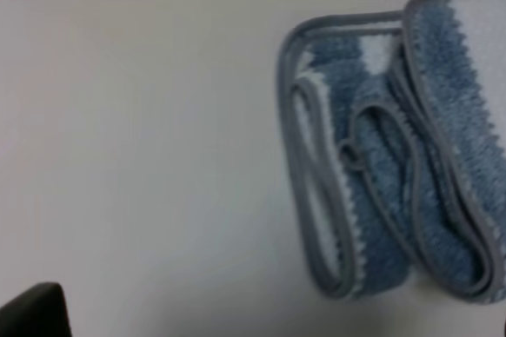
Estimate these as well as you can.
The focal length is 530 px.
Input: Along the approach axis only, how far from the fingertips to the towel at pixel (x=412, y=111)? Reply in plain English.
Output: 194 mm forward.
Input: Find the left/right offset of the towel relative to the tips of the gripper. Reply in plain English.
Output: Roughly 79 mm to the right for the towel.
